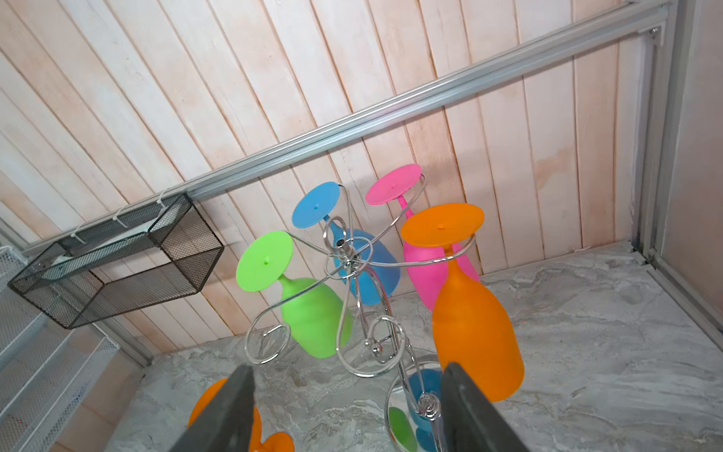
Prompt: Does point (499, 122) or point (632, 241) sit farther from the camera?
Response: point (632, 241)

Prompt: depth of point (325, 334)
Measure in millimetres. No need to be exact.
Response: 422 mm

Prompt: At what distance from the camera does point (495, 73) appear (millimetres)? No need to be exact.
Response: 436 mm

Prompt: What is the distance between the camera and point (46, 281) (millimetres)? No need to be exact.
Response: 538 mm

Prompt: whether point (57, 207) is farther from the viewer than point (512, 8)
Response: yes

